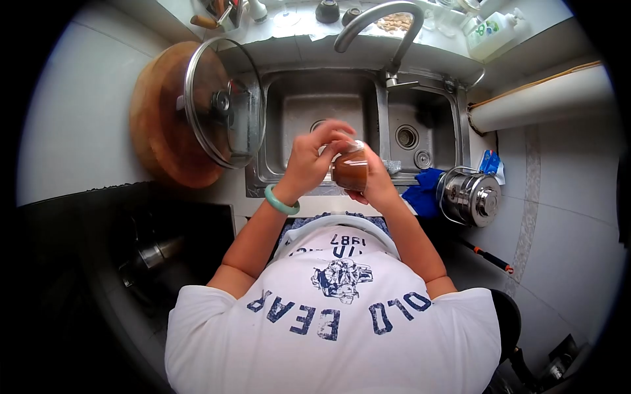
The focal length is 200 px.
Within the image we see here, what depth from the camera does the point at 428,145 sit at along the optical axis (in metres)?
0.780

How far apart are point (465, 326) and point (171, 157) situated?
1.761 ft

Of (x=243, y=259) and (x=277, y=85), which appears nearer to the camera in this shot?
(x=243, y=259)

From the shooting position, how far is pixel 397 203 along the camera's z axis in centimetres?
30.6

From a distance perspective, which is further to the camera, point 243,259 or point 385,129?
point 385,129

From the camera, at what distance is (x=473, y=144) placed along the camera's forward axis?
1.970 ft

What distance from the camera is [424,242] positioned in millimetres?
319

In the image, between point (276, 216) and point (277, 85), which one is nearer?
point (276, 216)

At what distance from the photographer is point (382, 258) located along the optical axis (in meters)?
0.288

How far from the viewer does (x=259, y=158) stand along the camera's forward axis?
2.031 feet

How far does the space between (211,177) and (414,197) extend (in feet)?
1.993

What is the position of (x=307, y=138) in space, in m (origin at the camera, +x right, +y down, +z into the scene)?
(-0.023, -0.080, 0.268)

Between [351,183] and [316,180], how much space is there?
5.8 centimetres

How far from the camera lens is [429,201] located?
612mm

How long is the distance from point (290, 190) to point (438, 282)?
0.317 meters

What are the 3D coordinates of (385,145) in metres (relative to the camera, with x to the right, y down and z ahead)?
(0.196, -0.167, 0.621)

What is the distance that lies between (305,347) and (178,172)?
0.375m

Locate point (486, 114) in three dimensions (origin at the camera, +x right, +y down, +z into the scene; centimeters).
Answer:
(56.6, -28.8, 48.9)

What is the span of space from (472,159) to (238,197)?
2.850ft

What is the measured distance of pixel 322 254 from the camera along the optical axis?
30.8 centimetres

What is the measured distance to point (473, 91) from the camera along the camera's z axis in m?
0.582
